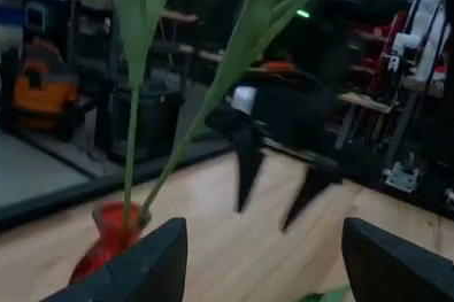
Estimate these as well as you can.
Question: How far is the vase from the end of the gripper fingers?
Answer: roughly 14.9 cm

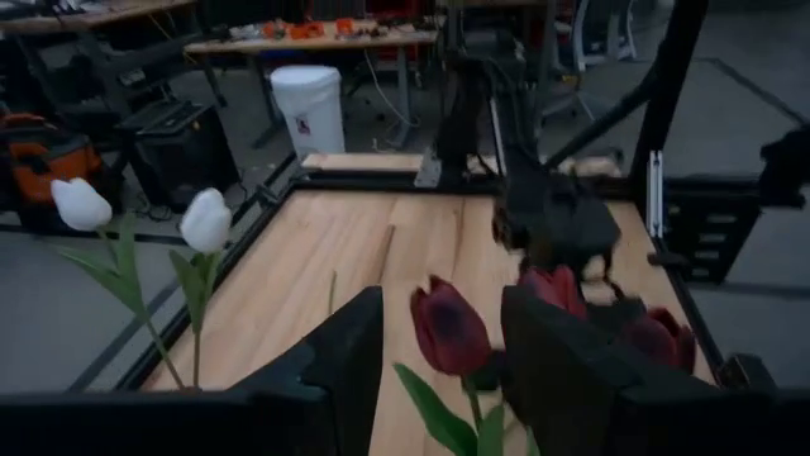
Question: How far is the white flower located at <85, 209> from the end of the gripper fingers?
Answer: roughly 38.4 cm

